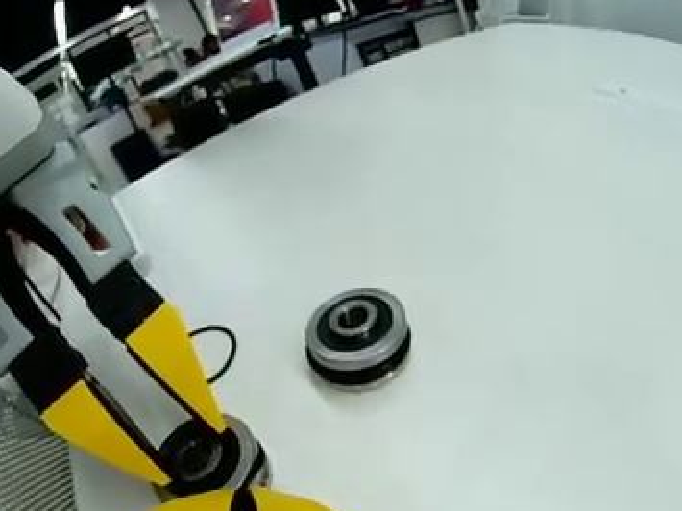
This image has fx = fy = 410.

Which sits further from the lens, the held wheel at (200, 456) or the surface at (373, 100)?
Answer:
surface at (373, 100)
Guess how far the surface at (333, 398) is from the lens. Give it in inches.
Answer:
6.0
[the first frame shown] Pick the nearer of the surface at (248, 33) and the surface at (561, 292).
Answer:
surface at (561, 292)
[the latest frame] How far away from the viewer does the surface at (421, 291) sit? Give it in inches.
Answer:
7.6
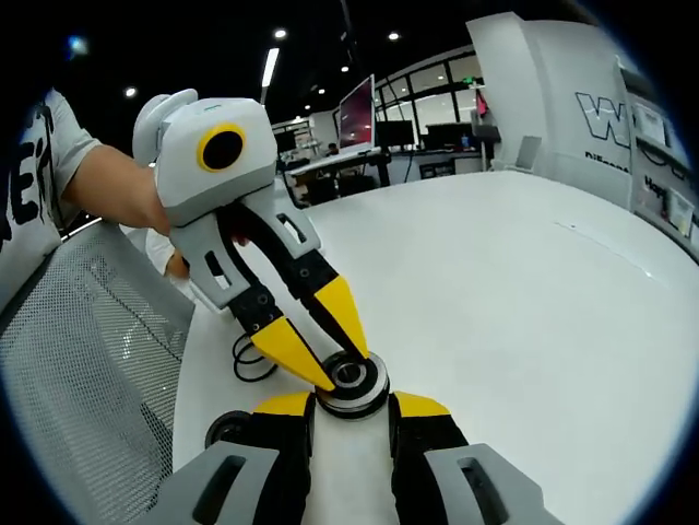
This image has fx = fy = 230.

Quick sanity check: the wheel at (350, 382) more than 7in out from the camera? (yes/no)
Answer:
no
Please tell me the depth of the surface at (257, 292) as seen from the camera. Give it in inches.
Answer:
4.4
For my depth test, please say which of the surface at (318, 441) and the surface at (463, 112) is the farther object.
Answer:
surface at (463, 112)
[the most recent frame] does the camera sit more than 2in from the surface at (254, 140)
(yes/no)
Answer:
yes
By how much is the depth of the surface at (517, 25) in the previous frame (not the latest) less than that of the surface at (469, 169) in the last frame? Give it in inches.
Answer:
40.9
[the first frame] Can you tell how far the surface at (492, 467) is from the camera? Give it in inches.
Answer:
4.5
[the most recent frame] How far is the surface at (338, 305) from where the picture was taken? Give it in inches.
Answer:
4.9
